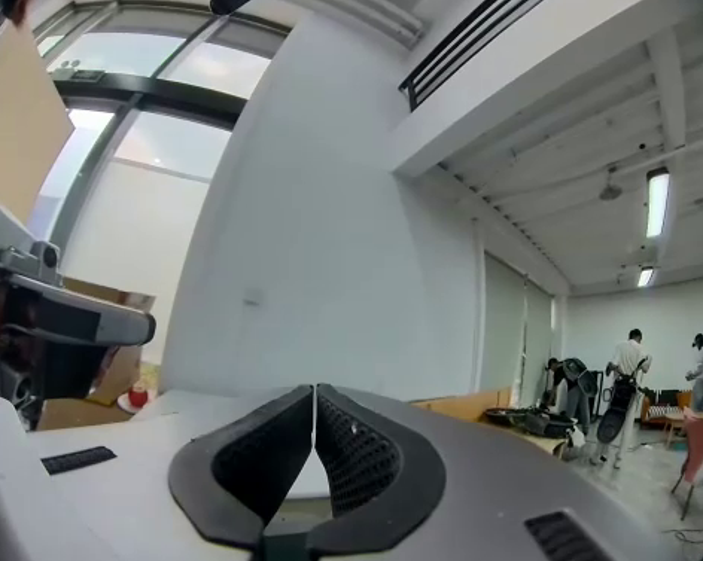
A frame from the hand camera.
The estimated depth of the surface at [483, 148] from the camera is 61.2in.
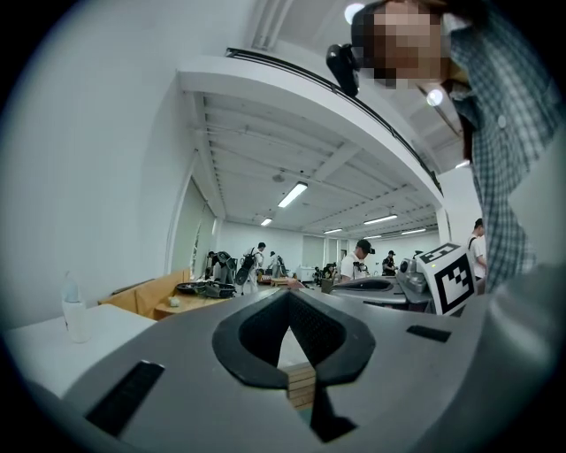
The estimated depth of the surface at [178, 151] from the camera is 43.8in.
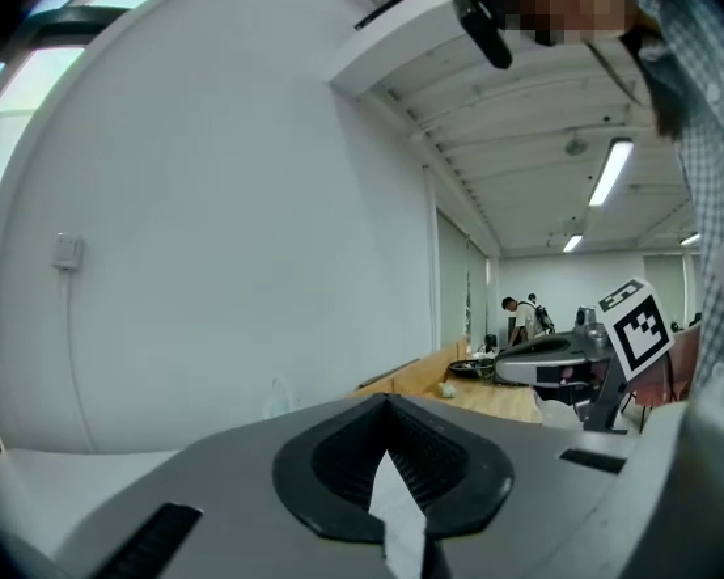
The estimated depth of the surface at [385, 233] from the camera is 45.8in.
